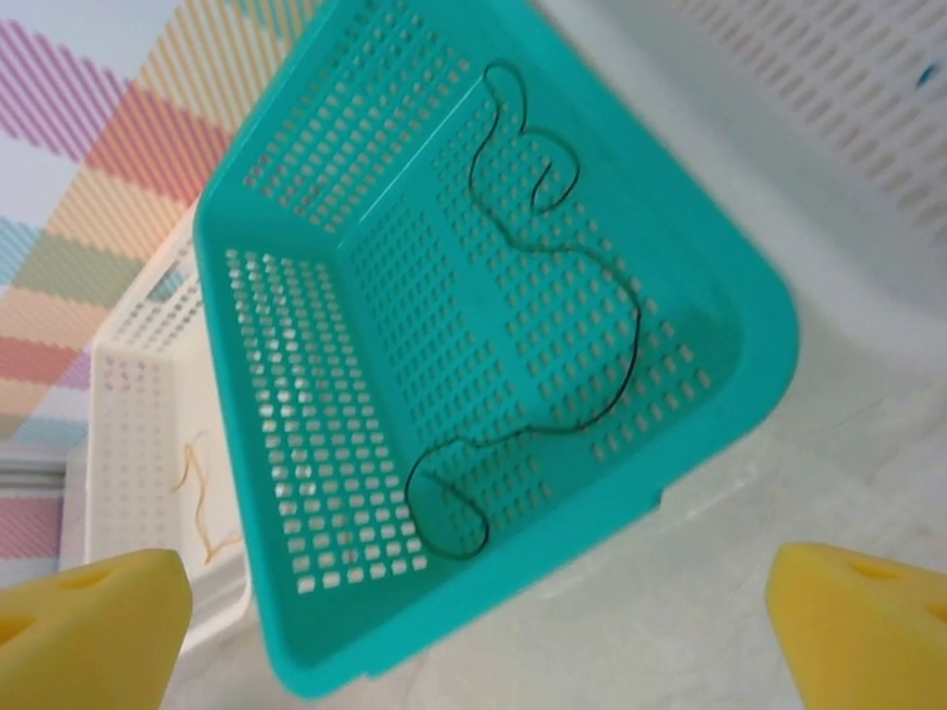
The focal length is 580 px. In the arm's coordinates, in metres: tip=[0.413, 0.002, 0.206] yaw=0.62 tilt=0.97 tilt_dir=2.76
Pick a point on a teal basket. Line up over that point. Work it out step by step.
Teal basket: at (449, 240)
Going straight down, the gripper lands at: (767, 551)
Offset right in the image ≈ -0.164 m
Offset up in the image ≈ 0.198 m
Image right, in the arm's axes = (cos(yaw), sin(yaw)) = (cos(0.62), sin(0.62)) = (0.814, 0.581)
Image up, in the arm's axes = (-sin(yaw), cos(yaw)) = (-0.581, 0.814)
Move = offset right × image right + offset up × image up = -0.164 × (0.814, 0.581) + 0.198 × (-0.581, 0.814) = (-0.249, 0.066) m
Goal = tip + move = (0.413, 0.002) + (-0.249, 0.066) = (0.164, 0.068) m
Length of the move = √((-0.249)² + 0.066²) = 0.258 m
Lined up before the move (within 0.02 m)? 0.258 ≥ 0.02, so no
